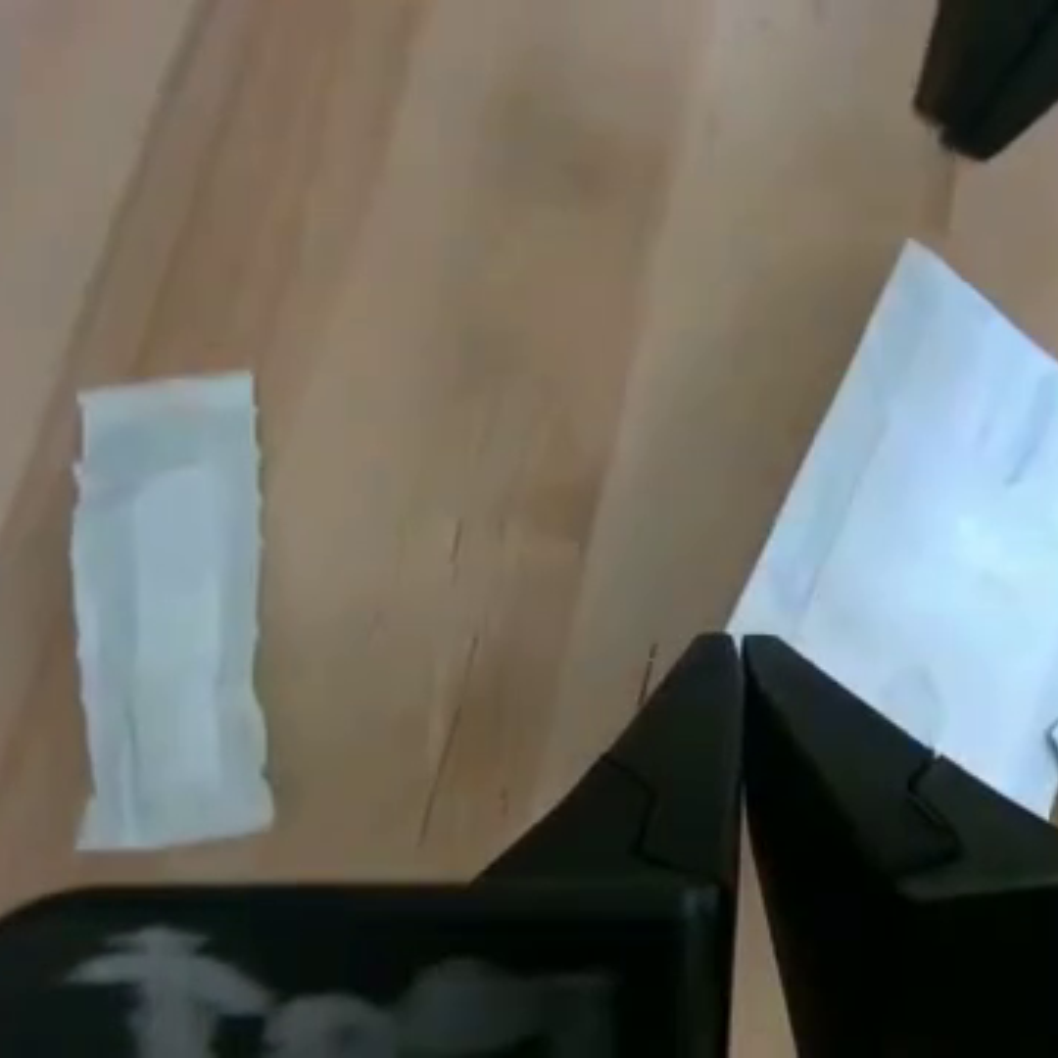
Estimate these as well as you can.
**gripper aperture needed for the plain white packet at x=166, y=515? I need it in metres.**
About 0.021 metres, judging by the image.

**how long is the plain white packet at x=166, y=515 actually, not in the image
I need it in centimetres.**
It's about 5.9 centimetres long.

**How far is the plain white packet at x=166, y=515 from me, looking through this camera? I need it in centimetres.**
Close to 12.4 centimetres.

